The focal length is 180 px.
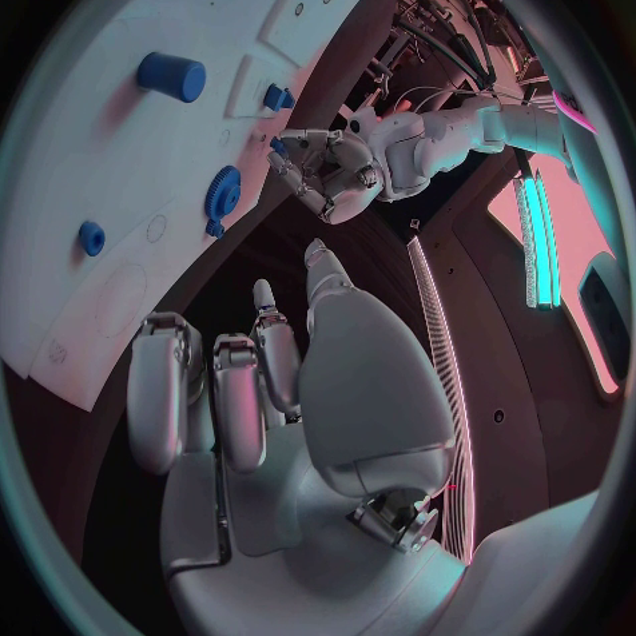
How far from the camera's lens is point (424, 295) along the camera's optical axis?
231.7cm

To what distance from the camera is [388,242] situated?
222.5 cm

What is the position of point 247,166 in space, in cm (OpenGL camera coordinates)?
(-10.2, 17.9, -21.7)

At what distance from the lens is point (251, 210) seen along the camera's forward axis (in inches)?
14.15

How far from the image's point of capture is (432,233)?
2436 mm

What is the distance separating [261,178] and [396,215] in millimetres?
2953

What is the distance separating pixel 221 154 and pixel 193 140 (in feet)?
0.169

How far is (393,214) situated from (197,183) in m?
3.099

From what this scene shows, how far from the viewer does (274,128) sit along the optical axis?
21.3cm

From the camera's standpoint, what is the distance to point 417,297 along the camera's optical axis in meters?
2.257

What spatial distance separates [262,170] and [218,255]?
15.5 centimetres

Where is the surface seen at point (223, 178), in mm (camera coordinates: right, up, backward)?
(-107, 128, -165)

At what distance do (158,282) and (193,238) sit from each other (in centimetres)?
6.3

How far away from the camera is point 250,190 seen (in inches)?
11.06

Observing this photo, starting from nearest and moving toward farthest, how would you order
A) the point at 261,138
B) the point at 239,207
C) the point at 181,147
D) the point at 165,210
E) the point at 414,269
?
the point at 181,147 → the point at 165,210 → the point at 261,138 → the point at 239,207 → the point at 414,269

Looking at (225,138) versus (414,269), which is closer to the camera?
(225,138)

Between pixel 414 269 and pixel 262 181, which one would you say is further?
pixel 414 269

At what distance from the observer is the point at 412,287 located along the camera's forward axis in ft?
7.277

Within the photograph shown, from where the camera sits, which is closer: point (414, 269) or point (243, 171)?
point (243, 171)

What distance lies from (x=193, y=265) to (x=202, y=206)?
0.085 meters

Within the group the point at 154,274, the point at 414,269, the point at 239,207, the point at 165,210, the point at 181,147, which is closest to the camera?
the point at 181,147

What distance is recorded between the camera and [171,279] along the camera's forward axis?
178 millimetres

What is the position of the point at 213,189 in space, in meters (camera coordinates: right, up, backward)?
(-0.118, 0.117, -0.162)
